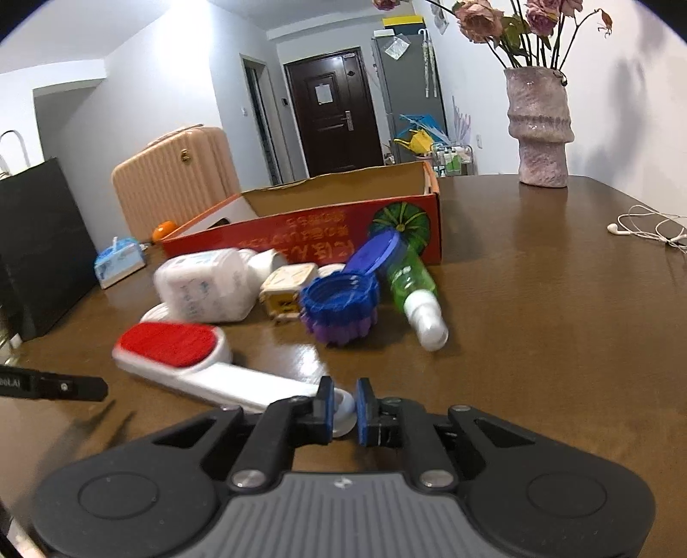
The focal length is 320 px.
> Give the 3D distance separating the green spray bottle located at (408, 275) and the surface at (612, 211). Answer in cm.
41.8 cm
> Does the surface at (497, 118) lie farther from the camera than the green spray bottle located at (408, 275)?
Yes
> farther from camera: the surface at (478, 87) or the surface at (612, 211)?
The surface at (478, 87)
